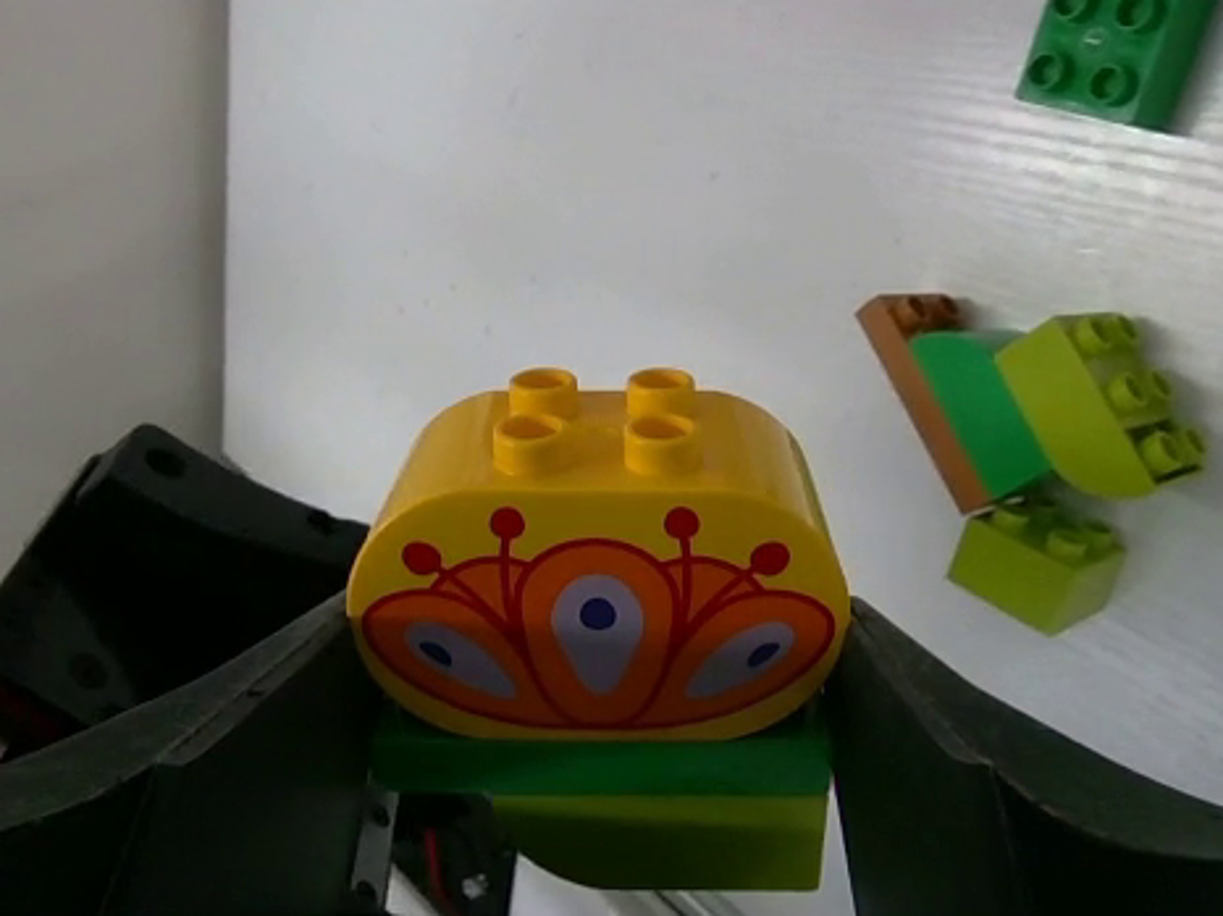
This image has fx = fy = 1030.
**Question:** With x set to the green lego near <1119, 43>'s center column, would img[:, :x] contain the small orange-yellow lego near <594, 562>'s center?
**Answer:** yes

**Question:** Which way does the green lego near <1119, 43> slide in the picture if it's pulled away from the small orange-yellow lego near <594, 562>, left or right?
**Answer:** right

